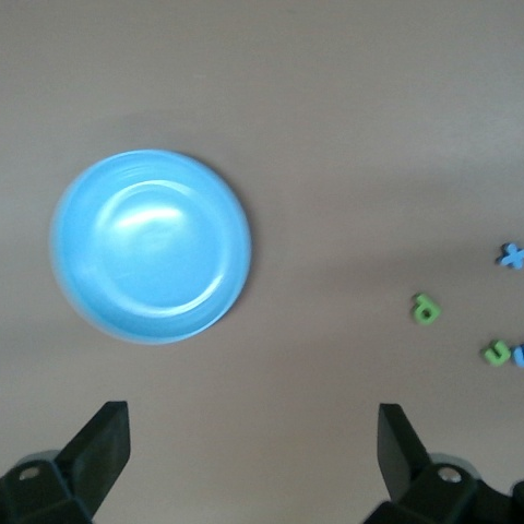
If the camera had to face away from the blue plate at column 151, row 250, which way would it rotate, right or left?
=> right
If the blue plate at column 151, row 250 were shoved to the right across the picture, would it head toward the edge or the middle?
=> the middle
